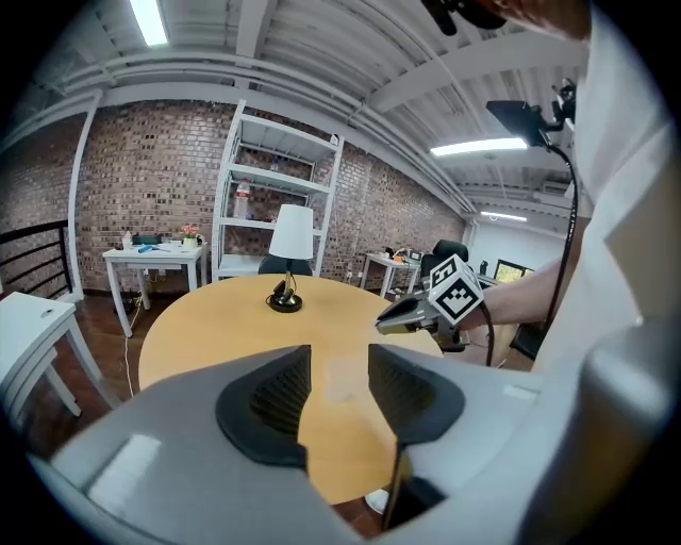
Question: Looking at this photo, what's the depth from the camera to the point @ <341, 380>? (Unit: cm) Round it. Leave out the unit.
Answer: 34

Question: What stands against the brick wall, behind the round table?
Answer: It is a tall white metal shelving unit.

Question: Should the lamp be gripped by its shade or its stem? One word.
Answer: Stem

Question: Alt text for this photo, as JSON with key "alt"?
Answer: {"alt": "Wide-angle view from a gripper facing a round wooden table with a white-shaded lamp, in a room with brick walls."}

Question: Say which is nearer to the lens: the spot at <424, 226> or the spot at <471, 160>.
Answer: spot at <471, 160>

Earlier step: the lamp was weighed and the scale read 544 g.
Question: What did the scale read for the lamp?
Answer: 544 g

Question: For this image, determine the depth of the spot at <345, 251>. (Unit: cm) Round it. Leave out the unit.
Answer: 266

